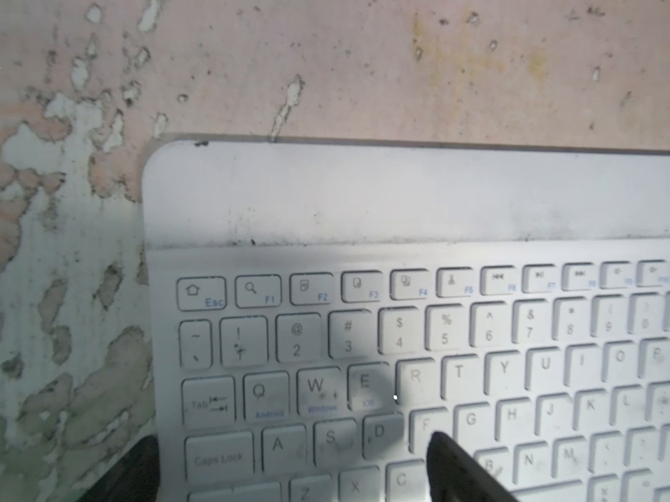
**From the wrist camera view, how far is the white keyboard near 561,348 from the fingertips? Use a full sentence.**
The straight-line distance between the gripper tips and the white keyboard near 561,348 is 99 mm.

